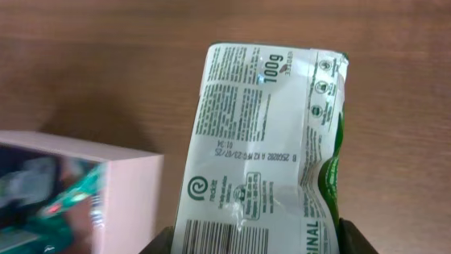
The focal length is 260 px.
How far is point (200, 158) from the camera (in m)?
0.081
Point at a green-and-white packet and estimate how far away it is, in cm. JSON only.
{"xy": [254, 236], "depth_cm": 7.4}
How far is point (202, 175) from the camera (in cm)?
8.0
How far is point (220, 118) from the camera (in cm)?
8.3
